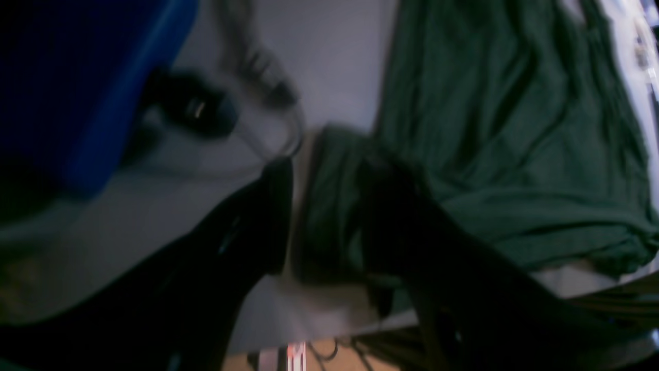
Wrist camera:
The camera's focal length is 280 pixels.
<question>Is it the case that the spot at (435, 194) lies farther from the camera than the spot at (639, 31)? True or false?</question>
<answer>false</answer>
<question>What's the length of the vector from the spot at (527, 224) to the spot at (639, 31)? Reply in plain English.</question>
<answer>It's about 0.677 m.</answer>
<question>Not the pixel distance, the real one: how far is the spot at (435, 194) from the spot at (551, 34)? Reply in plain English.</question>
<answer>0.293 m</answer>
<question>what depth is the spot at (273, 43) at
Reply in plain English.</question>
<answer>The depth is 0.171 m.</answer>
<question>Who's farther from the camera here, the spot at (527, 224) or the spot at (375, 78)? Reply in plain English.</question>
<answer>The spot at (527, 224), I'd say.</answer>
